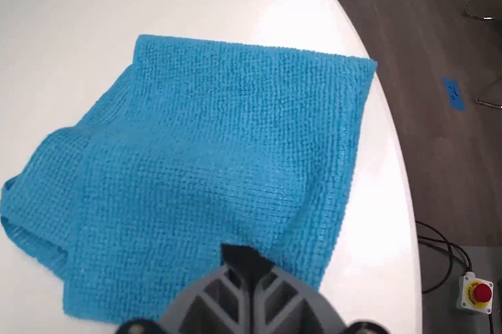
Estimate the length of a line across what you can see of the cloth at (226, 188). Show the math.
Actual size ~ 12.7 cm
Edges: (28, 162), (345, 204)
Apparent size = sqrt((345 - 28)**2 + (204 - 162)**2) = 320 px
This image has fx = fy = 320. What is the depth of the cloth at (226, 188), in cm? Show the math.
Distance from the camera = focal length * actual size / apparent size = 320 * 12.7 / 320 = 12.7 cm
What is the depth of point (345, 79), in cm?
14.2
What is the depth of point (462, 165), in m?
0.96
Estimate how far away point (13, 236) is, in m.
0.12
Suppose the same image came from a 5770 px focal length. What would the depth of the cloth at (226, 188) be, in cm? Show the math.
Distance from the camera = focal length * actual size / apparent size = 5770 * 12.7 / 320 = 229.0 cm
